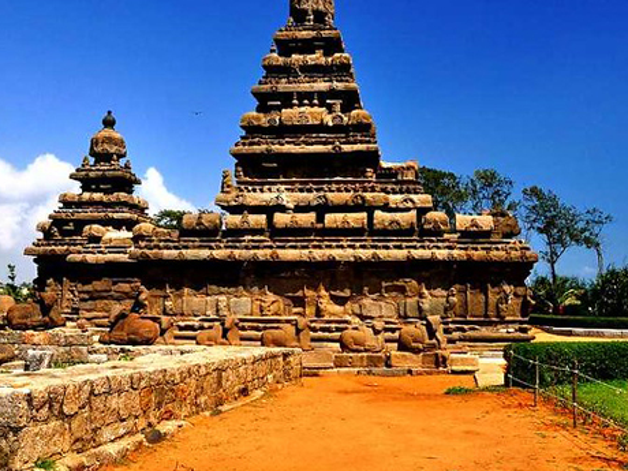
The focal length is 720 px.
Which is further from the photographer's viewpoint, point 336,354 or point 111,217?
point 111,217

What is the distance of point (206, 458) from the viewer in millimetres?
7192

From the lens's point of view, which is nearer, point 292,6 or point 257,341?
point 257,341

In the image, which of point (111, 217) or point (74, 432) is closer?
point (74, 432)

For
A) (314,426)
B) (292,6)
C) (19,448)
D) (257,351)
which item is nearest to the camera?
(19,448)

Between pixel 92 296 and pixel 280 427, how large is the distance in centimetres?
1580

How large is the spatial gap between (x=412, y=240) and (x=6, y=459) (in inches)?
408

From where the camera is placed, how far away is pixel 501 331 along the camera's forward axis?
48.6 feet

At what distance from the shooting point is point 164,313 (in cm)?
1542

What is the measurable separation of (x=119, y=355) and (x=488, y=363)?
23.1ft

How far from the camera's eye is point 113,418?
705 cm

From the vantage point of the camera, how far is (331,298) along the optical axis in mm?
15005

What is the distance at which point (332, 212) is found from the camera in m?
16.1

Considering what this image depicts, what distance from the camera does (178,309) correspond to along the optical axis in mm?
15399

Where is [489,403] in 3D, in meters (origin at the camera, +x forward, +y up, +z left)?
(10.82, -2.53, -2.64)

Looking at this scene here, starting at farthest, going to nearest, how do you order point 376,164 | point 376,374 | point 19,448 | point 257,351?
point 376,164, point 376,374, point 257,351, point 19,448

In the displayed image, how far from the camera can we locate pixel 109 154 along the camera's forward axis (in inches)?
1130

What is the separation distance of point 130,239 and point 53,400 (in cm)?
1789

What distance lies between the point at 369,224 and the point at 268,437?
7732 mm

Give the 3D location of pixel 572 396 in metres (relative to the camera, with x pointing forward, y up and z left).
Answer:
(9.86, -2.22, -3.56)

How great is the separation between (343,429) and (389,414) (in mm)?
1230

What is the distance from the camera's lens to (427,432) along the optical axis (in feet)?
28.3

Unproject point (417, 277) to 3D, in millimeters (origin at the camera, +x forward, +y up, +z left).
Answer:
(14817, -871, -2128)
